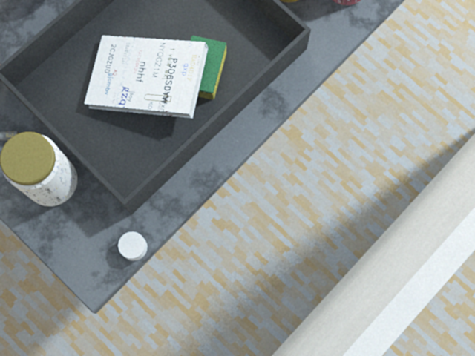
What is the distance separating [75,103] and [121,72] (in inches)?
3.72

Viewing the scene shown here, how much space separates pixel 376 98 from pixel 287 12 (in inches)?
32.42

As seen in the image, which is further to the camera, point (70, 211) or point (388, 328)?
point (70, 211)

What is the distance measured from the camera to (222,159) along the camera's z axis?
1.142 meters

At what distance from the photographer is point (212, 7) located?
1205 mm

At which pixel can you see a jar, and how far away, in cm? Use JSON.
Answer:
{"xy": [38, 168], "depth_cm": 99.2}

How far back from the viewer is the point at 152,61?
1.135m

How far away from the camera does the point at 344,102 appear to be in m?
1.888

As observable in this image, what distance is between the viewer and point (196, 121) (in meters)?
1.154

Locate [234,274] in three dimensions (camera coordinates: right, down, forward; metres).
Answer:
(-0.008, 0.241, 1.777)

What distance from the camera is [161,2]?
120.7cm

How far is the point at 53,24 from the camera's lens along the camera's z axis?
112.1 centimetres

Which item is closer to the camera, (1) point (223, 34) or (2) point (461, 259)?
(2) point (461, 259)

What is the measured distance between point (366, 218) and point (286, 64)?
75.1 centimetres

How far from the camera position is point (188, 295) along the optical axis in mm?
1764

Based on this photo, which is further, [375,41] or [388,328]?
[375,41]

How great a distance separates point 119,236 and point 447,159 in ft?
3.445

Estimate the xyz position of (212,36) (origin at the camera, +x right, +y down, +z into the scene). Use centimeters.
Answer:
(-4.2, -23.8, 119.1)
